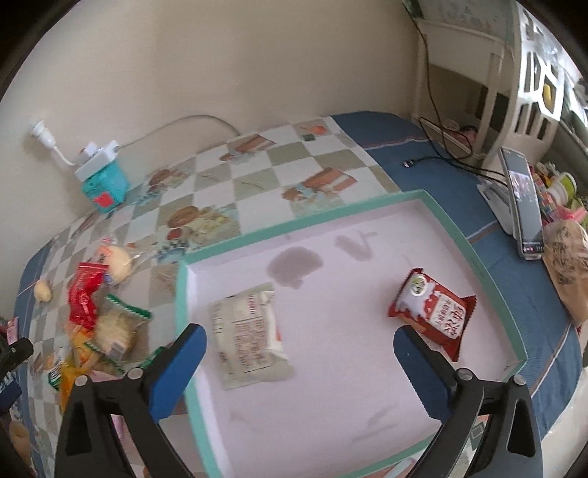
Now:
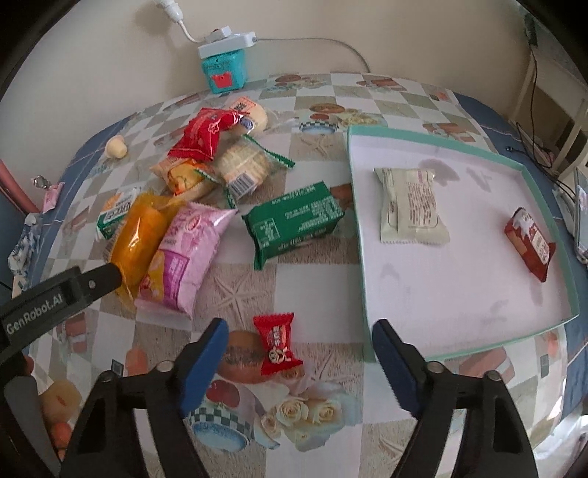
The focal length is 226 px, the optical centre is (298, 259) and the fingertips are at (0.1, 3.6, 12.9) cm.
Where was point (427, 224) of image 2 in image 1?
[262, 364]
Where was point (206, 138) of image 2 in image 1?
[83, 309]
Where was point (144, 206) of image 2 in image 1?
[67, 378]
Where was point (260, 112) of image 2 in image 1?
[118, 258]
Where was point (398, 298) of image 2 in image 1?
[247, 441]
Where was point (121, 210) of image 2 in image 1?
[58, 372]
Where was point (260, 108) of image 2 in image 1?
[118, 251]
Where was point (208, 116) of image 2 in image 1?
[78, 285]
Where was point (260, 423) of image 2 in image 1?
out of view
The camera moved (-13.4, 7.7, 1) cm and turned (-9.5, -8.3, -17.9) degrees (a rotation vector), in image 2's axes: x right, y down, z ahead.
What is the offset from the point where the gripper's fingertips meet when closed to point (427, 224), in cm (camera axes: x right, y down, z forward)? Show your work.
Same point in image 1: (262, 364)
Lens distortion: too large to triangulate
Estimated depth: about 16.9 cm
Right of the camera: about 11.0 cm
Down from the camera: about -3.0 cm
Offset = (right, down, depth) - fingertips = (11.0, -3.0, 16.9) - (0.1, 3.6, 12.9) = (10.9, -6.6, 4.0) cm
Would closing now pinch that exact spot? no
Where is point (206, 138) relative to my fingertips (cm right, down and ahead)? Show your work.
Same point in image 1: (83, 309)
Lens distortion: too large to triangulate
Estimated depth: about 19.6 cm
Right of the camera: about -9.4 cm
Down from the camera: about -12.5 cm
Offset = (right, down, depth) - fingertips = (-9.4, -12.5, 19.6) - (0.1, 3.6, 12.9) = (-9.5, -16.1, 6.7) cm
Would closing now pinch that exact spot? no
